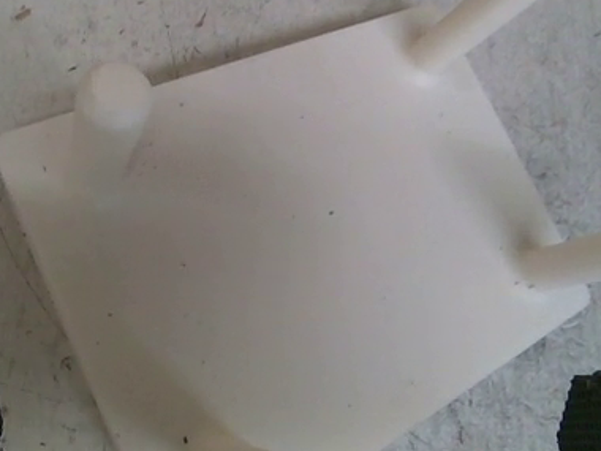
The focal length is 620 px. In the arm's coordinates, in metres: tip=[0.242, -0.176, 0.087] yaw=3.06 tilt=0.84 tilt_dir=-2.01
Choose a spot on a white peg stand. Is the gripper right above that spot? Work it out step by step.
White peg stand: at (291, 276)
Going straight down, the gripper lands at: (192, 404)
Offset right in the image ≈ 0.026 m
Offset up in the image ≈ 0.034 m
Image right, in the arm's axes = (cos(yaw), sin(yaw)) = (cos(3.06), sin(3.06)) = (-0.997, 0.082)
Image up, in the arm's axes = (-sin(yaw), cos(yaw)) = (-0.082, -0.997)
Move = offset right × image right + offset up × image up = 0.026 × (-0.997, 0.082) + 0.034 × (-0.082, -0.997) = (-0.029, -0.032) m
New position = tip + move = (0.242, -0.176) + (-0.029, -0.032) = (0.213, -0.208) m
Distance to move = √((-0.029)² + (-0.032)²) = 0.043 m
Lined up (within 0.02 m)? 0.043 ≥ 0.02, so no
